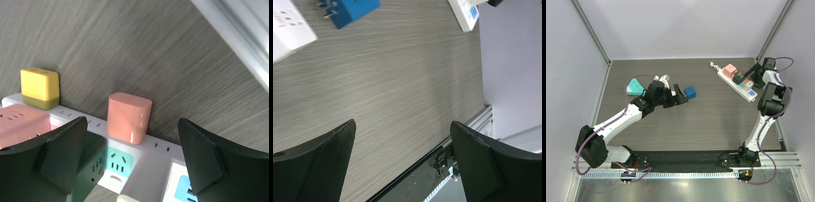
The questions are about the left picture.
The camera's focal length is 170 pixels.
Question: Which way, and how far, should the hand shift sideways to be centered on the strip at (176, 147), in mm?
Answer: 46 millimeters to the right

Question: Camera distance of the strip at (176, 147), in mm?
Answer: 172 millimeters

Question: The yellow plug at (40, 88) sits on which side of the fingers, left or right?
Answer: left

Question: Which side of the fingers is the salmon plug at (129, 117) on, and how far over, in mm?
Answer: 3 millimeters to the left

